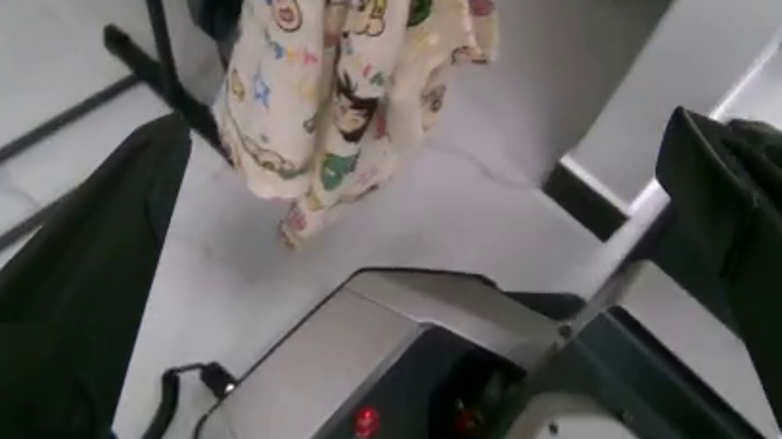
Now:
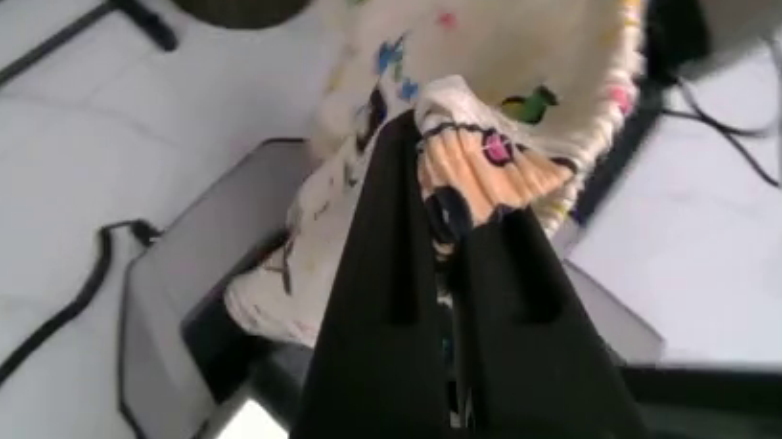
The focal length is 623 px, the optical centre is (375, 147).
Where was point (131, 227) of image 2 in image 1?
[202, 372]
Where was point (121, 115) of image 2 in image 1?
[192, 240]
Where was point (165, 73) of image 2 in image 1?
[237, 193]
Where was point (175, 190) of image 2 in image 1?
[247, 325]
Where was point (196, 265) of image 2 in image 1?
[280, 422]
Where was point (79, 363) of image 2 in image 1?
out of view
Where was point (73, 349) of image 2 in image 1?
out of view
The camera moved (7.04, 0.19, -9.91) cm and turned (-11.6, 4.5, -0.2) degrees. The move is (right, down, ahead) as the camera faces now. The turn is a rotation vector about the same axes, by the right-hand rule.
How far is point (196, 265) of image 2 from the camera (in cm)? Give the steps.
In image 1: (280, 422)
Lens distortion: small
With the camera's turn undone = (280, 422) rotated by (11.6, -4.5, 0.2) degrees = (236, 284)
Parallax in x = 236 - 196 = 40 px
Pixels from centre = 236 - 375 = -139 px
Depth = (focal length × move right - pixels from centre × move ahead) / parallax = (623 × 7.04 - (-139) × (-9.91)) / 40 = (4385.92 - 1377.49) / 40 = 3008.43 / 40 = 75.2 cm
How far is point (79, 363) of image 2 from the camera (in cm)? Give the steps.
In image 1: out of view, so can't triangulate
Depth ≈ 89.8 cm
